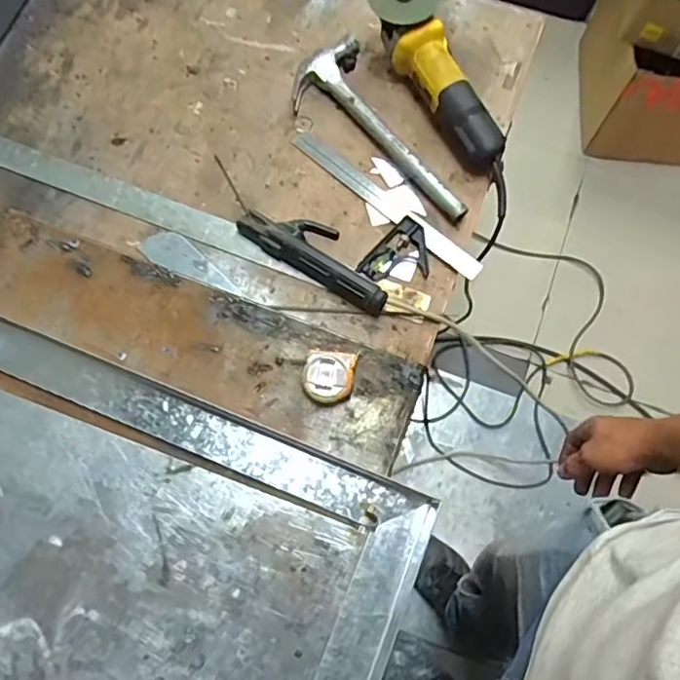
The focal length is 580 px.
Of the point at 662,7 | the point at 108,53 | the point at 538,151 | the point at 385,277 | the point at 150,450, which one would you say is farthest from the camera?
the point at 538,151

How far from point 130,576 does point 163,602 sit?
0.148ft

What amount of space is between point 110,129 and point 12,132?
134 millimetres

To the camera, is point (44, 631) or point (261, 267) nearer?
point (44, 631)

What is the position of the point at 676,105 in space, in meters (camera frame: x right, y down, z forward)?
(0.800, -0.557, 1.370)

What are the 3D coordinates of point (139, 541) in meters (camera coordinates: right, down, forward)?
(-0.214, 0.215, 0.616)

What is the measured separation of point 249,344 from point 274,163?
0.26 m

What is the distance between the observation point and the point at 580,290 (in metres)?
1.46

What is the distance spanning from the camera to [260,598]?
0.60 meters

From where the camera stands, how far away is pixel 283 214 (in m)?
0.76

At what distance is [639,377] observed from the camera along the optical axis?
1.39m

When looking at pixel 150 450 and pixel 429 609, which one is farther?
pixel 429 609

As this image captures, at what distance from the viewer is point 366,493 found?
0.63 m

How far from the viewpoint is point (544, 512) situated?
1.25m

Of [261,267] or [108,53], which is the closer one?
[261,267]

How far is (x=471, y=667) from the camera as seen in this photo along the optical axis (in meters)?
1.21

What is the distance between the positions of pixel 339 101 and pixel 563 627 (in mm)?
674

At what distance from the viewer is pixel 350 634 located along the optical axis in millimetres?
593

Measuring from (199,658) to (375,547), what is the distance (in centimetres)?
20.9

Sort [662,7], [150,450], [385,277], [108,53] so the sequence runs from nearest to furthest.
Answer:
[150,450]
[385,277]
[108,53]
[662,7]

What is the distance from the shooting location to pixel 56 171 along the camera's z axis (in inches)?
30.14

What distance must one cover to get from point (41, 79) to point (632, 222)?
144.7 cm

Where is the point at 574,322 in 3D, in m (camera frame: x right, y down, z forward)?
(0.580, -0.042, 1.428)
